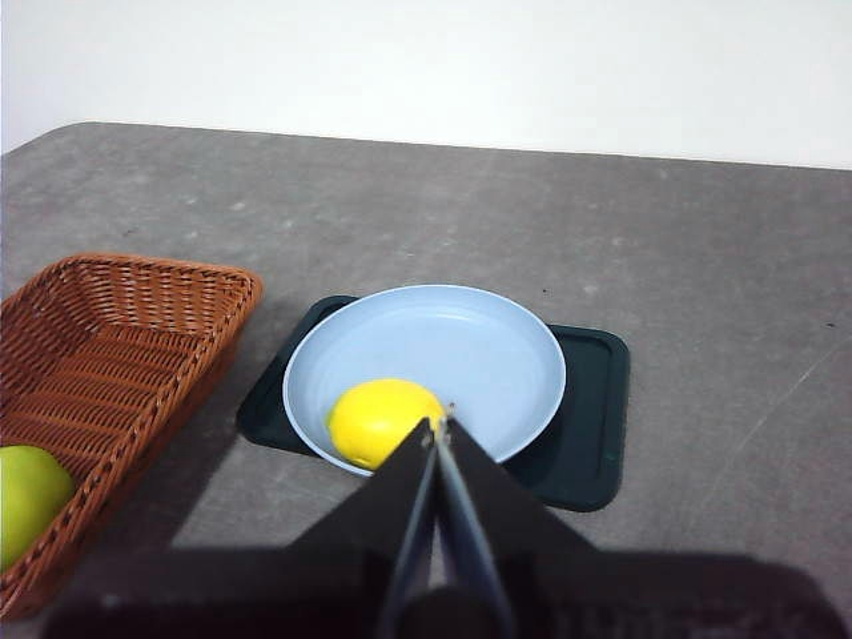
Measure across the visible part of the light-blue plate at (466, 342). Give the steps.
Physical size ≈ 19.5 cm
Opposite edges: (282, 391), (563, 363)
Size in the image = √((563 - 282)² + (391 - 363)²) = 282 px
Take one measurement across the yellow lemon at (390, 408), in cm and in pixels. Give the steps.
Physical size ≈ 6.4 cm
Opposite edges: (335, 446), (422, 387)
Size in the image = √((422 - 335)² + (446 - 387)²) = 105 px
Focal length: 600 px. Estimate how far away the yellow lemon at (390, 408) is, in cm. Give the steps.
Depth = focal length × physical size / size in the image = 600 × 6.4 / 105 = 36.6 cm
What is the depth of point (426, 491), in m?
0.10
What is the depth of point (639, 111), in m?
0.70
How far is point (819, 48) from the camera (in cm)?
61.1
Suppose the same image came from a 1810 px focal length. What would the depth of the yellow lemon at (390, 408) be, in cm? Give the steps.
Depth = focal length × physical size / size in the image = 1810 × 6.4 / 105 = 110.3 cm
